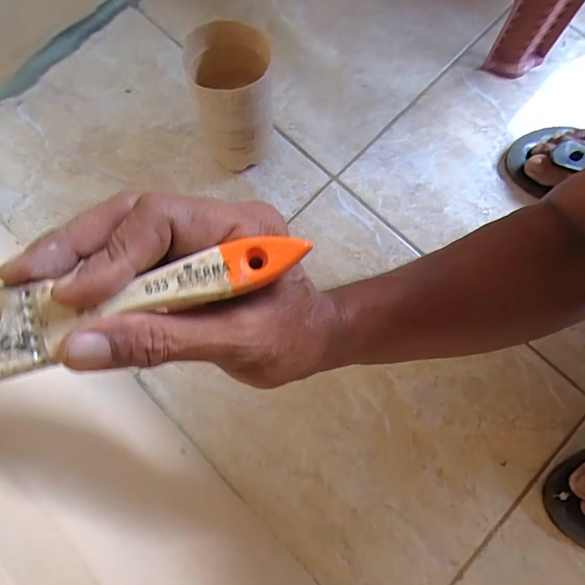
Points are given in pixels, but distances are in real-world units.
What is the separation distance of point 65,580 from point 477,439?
0.413 metres

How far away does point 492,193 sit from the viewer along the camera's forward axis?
51.2 cm

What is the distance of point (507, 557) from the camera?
1.385 ft

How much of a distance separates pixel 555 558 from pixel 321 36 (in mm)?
682

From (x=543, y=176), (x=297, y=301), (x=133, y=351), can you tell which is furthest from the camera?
(x=543, y=176)

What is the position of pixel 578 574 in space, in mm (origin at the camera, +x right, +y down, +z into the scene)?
(296, 294, 421)

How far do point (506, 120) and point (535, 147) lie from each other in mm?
61

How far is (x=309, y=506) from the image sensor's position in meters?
0.430

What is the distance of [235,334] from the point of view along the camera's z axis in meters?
0.165

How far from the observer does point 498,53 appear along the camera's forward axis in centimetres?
52.8

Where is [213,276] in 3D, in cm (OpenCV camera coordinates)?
(-3.1, -0.6, 15.8)

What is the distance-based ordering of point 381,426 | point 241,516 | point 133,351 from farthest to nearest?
1. point 381,426
2. point 241,516
3. point 133,351

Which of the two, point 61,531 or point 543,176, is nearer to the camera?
point 61,531

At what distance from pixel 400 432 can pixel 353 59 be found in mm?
486

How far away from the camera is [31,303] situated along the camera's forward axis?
153 mm

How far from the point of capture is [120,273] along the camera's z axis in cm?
14.6

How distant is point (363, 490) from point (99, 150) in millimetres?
520

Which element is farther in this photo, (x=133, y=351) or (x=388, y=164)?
(x=388, y=164)

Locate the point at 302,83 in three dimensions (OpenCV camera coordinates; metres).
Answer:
(0.013, -0.279, 0.541)

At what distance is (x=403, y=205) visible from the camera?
505 mm

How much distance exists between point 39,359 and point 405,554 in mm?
425

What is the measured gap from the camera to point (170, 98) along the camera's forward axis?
1.707ft
